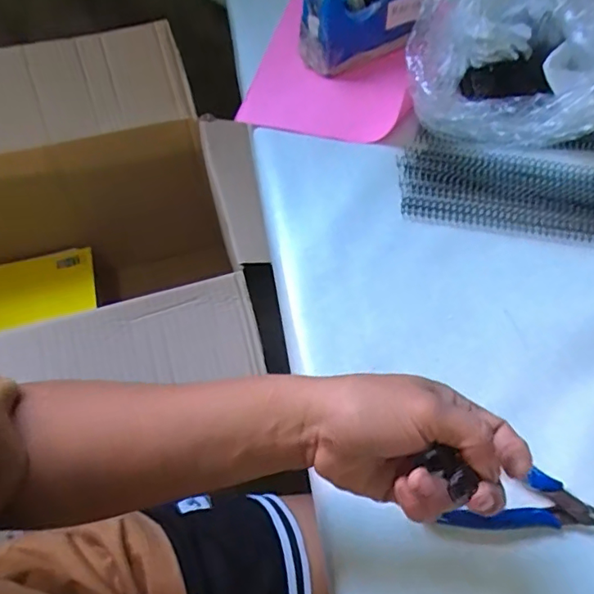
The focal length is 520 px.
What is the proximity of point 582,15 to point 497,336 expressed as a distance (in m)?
0.28

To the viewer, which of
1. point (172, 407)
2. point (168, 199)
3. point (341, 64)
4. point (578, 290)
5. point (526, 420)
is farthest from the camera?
point (168, 199)

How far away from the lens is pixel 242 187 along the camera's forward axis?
0.82 meters

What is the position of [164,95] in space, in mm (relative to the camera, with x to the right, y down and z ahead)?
(-234, -359, 934)

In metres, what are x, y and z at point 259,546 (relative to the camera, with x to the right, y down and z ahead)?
(-0.032, 0.224, 0.479)

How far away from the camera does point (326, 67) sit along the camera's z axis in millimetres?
565

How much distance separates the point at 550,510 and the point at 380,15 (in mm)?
503

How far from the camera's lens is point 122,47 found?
74.0 centimetres

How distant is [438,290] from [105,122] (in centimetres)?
79.2

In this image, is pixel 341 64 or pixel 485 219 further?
pixel 341 64

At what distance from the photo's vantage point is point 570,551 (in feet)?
1.08

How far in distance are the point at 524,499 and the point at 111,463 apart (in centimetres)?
26.0

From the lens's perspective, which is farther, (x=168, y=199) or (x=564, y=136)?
(x=168, y=199)

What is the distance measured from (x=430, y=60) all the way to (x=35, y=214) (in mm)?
610

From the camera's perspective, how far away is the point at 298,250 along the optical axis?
1.547 ft

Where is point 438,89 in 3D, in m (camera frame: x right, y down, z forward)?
(0.139, -0.203, 0.498)

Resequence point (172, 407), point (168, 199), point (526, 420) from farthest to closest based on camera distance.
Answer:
1. point (168, 199)
2. point (526, 420)
3. point (172, 407)

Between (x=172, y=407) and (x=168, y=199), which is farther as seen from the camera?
(x=168, y=199)

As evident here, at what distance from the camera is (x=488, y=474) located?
10.10 inches

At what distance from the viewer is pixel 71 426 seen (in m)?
0.30

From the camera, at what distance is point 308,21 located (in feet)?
1.76

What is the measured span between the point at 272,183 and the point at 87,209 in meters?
0.43

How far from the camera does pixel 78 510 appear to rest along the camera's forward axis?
1.033 feet
